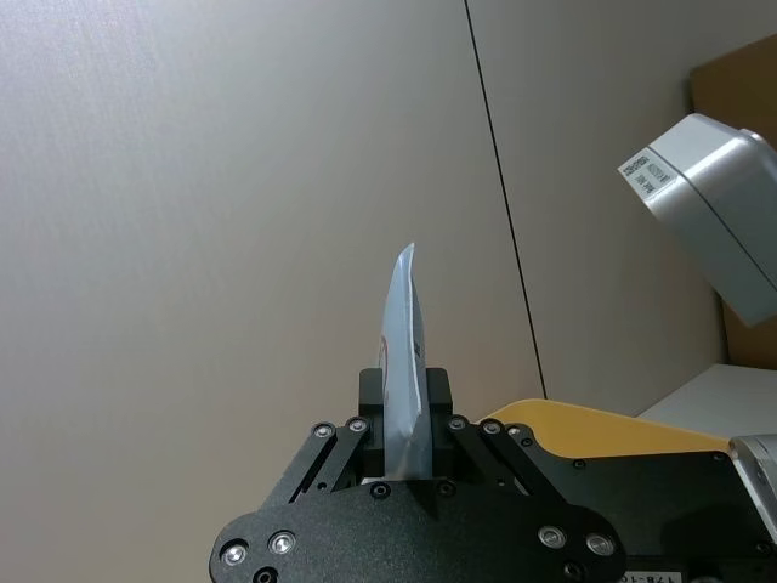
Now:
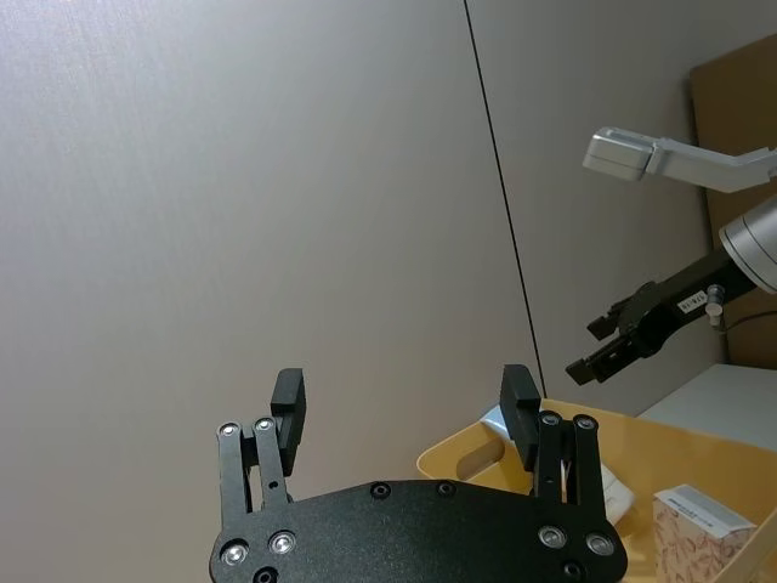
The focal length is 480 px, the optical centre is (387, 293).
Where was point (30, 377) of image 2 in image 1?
[31, 374]
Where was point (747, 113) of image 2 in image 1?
[748, 113]
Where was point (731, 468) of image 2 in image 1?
hidden
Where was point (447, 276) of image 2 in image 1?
[446, 275]
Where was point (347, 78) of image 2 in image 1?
[347, 77]
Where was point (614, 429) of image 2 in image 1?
[612, 429]
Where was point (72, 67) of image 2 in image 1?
[73, 66]
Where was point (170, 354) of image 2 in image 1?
[170, 352]
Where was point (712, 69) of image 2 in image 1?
[713, 69]
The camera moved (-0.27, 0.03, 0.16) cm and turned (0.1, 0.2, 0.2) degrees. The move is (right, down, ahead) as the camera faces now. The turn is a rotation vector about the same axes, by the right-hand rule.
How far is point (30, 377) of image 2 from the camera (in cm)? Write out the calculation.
Match in image 1: (31, 374)
Lens distortion: small
With the camera's turn undone = (31, 374) rotated by (-0.1, -0.2, -0.2) degrees = (29, 376)
Parallax in x = 29 − 30 = -1 px, too small to triangulate
Depth ≈ 36.1 cm
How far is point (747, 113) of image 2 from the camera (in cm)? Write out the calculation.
Match in image 1: (748, 113)
Lens distortion: small
With the camera's turn undone = (748, 113) rotated by (-0.1, -0.2, -0.2) degrees = (745, 113)
Parallax in x = 745 − 747 = -2 px, too small to triangulate
Depth ≈ 73.3 cm
